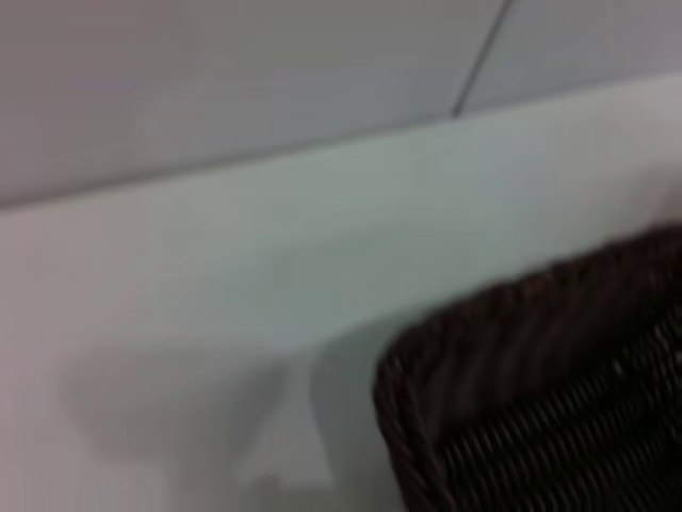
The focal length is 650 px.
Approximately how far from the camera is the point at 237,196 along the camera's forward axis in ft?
1.554

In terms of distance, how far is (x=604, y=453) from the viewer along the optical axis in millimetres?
416

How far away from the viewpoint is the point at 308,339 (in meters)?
0.424

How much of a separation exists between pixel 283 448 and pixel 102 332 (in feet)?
0.442

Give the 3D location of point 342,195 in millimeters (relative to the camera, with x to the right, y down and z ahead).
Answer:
(7, -47, 486)

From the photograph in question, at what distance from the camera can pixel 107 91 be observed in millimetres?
373

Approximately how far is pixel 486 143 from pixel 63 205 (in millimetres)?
319

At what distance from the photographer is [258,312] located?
42.9cm

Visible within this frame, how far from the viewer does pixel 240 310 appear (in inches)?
16.83

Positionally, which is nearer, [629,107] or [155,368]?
[155,368]

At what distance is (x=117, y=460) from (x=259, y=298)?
13.0cm

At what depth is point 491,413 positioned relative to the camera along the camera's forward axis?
420mm

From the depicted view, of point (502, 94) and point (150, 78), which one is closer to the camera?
point (150, 78)

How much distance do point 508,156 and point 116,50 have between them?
11.92 inches

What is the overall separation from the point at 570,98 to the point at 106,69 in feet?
1.233

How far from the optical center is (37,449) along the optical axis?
0.369 m

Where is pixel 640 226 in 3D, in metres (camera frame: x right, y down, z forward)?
(0.229, -0.024, 0.488)

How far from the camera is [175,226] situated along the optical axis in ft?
1.492

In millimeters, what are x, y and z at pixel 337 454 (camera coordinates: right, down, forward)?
(2, 117, 388)

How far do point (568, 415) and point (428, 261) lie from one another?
136mm
